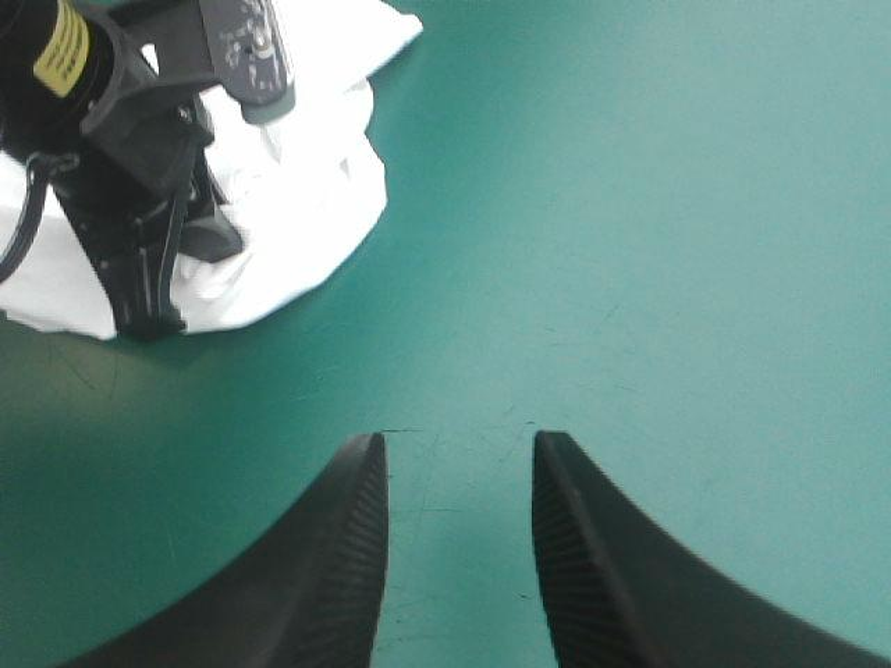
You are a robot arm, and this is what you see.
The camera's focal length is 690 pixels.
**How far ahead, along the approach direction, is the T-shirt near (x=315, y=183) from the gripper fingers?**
30 centimeters

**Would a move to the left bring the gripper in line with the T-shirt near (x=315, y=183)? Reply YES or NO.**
YES

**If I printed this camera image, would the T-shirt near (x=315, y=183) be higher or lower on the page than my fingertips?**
higher

